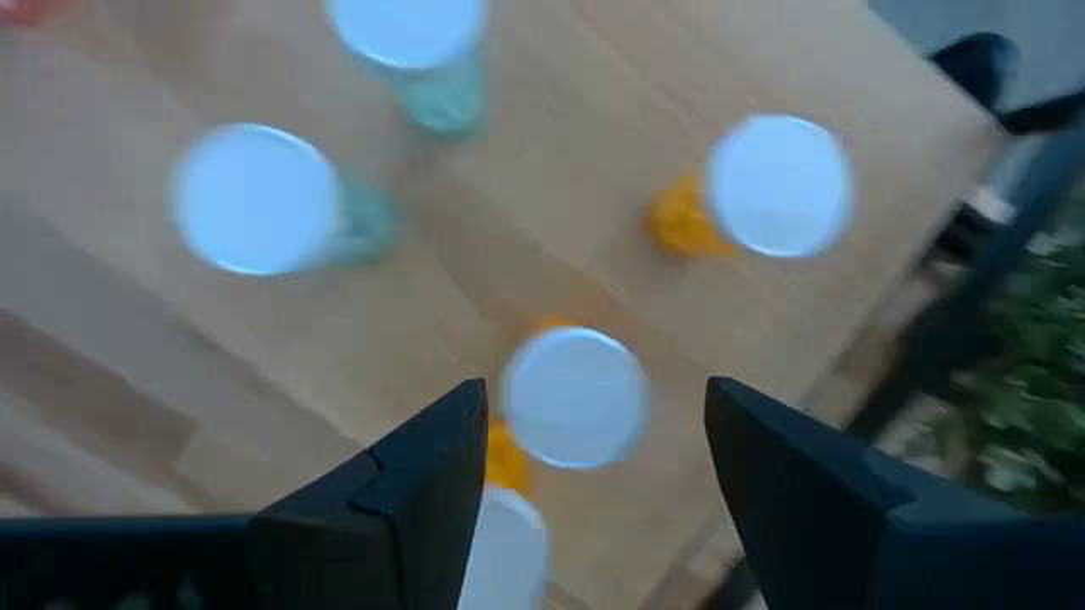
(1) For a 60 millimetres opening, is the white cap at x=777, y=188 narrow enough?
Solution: yes
